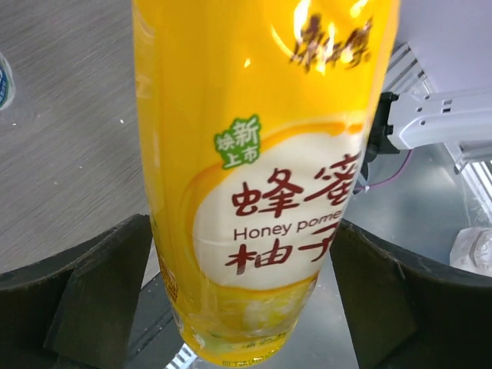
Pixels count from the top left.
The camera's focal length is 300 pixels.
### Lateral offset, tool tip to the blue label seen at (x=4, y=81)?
It's 21.3 centimetres left.

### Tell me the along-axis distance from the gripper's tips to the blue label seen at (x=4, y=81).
About 16.4 centimetres.

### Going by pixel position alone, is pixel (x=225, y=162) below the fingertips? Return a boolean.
False.

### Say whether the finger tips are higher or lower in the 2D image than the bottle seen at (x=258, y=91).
In the 2D image, the finger tips appear lower than the bottle seen at (x=258, y=91).

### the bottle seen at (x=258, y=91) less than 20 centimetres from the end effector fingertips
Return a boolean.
true

